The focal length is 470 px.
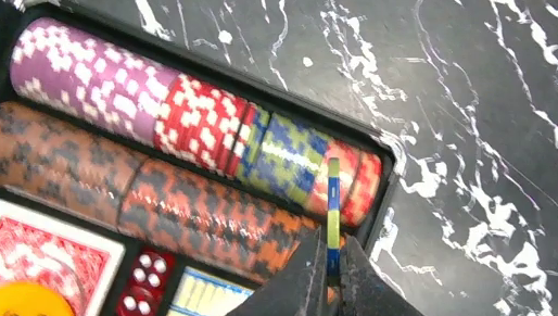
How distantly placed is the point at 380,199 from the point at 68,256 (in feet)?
0.519

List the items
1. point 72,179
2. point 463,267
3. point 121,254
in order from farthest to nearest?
point 463,267 > point 121,254 > point 72,179

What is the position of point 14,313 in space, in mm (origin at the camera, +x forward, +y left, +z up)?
(232, 123, -73)

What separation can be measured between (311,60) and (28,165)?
15.4 centimetres

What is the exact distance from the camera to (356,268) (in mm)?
106

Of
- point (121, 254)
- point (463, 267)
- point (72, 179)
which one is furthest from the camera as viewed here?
point (463, 267)

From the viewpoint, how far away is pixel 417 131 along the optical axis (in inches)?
11.04

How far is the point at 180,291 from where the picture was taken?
24.3cm

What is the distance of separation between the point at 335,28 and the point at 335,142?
8.2 cm

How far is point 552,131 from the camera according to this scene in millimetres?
284

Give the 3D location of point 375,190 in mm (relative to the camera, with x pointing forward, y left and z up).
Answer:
(231, -49, -16)

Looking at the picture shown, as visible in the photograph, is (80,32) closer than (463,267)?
Yes

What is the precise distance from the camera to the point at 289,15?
28.1cm

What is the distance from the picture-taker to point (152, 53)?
24.9 cm

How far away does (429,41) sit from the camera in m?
0.284

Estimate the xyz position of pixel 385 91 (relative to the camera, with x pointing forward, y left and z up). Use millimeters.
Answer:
(281, -65, 40)

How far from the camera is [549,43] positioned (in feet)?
0.941

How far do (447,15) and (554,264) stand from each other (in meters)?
0.173

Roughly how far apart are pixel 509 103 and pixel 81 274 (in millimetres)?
263

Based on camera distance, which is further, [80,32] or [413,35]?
[413,35]

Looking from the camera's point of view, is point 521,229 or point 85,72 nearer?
point 85,72

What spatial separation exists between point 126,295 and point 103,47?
12.1 centimetres

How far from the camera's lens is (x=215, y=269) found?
9.70 inches
